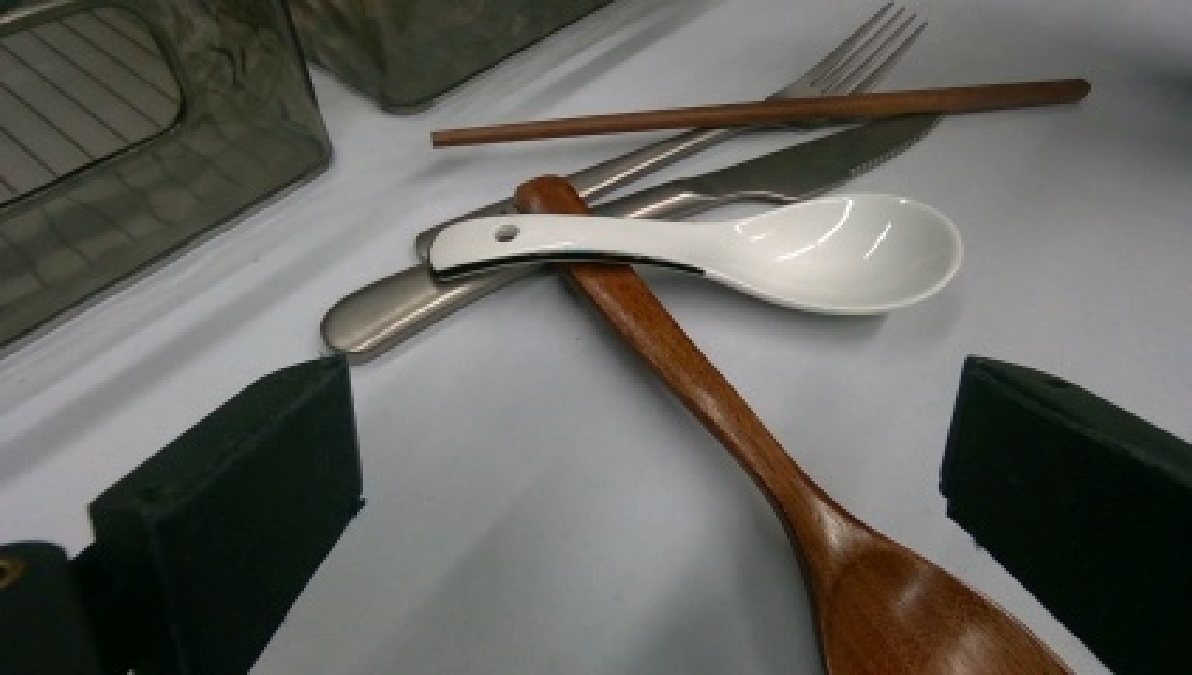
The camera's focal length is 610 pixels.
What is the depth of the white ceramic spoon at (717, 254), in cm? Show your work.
Physical size ≈ 13.4 cm
Edges: (428, 254), (962, 254)
Size in pixels = 962 - 428 = 534 px
Depth = focal length · physical size / size in pixels = 610 · 13.4 / 534 = 15.3 cm
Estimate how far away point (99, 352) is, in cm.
14.2
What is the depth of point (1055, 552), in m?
0.07
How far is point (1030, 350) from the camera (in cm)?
16.4
